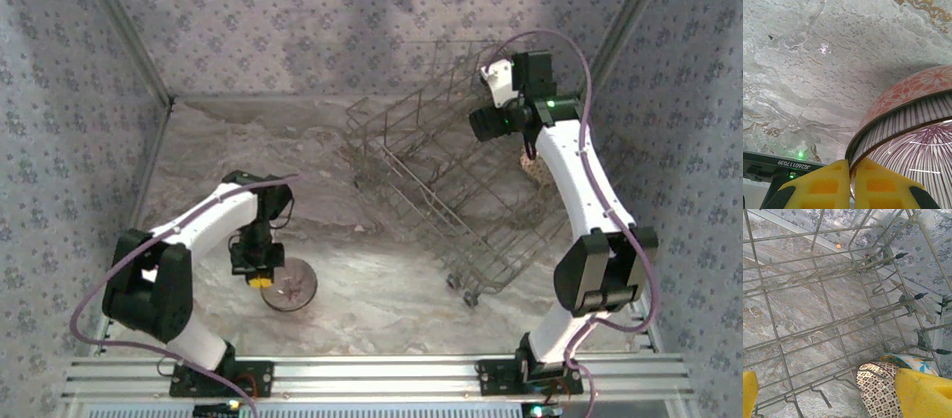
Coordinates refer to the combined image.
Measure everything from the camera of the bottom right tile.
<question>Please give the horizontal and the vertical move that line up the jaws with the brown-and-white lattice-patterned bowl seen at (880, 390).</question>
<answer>Right by 0.104 metres, then down by 0.191 metres</answer>
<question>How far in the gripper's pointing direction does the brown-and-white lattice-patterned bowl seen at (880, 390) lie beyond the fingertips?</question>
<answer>0.155 metres</answer>
